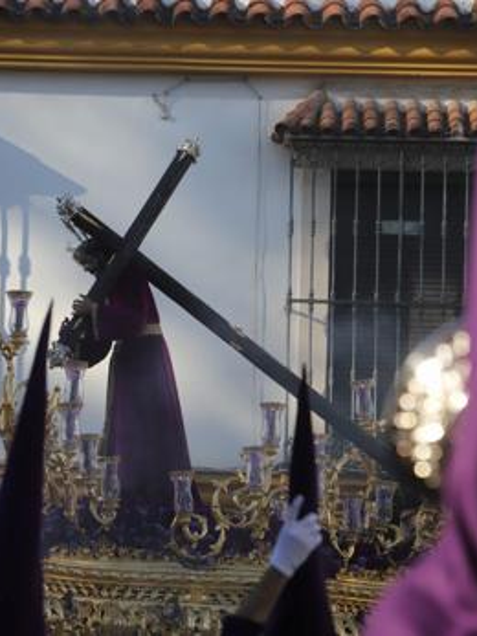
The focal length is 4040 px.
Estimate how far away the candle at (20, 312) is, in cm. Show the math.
Edge pixels: (19, 289), (19, 335)
Actual size ≈ 20.1 cm
Size in pixels = 335 − 289 = 46 px
Depth = focal length × actual size / size in pixels = 4040 × 20.1 / 46 = 1765.3 cm
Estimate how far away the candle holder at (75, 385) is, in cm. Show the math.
Edge pixels: (76, 360), (70, 403)
Actual size ≈ 18.6 cm
Size in pixels = √((76 − 70)² + (403 − 360)²) = 43 px
Depth = focal length × actual size / size in pixels = 4040 × 18.6 / 43 = 1747.5 cm
